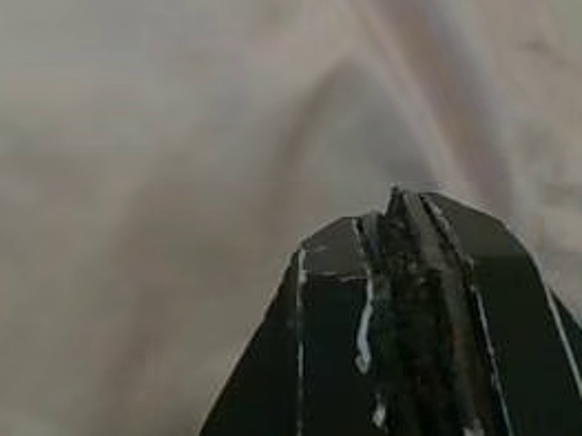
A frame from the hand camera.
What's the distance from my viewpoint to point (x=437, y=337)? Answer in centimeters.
7.3 centimeters.

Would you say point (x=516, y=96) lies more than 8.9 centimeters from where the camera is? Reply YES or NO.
YES.

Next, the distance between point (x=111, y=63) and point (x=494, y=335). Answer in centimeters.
11.8 centimeters.

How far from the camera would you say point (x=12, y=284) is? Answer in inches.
6.9 inches.

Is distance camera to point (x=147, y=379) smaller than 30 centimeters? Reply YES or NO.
YES.

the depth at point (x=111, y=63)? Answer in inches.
6.7 inches.

